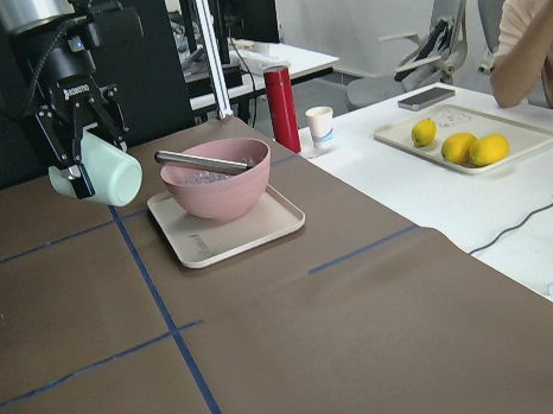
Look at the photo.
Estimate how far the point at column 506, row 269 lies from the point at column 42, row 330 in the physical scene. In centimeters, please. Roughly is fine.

72 cm

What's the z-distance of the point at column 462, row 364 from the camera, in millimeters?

589 mm

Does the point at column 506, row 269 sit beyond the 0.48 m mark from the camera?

yes

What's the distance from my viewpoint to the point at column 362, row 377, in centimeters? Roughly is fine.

60 cm

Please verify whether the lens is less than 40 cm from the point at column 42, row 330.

no

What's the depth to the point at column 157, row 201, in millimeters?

1088 mm

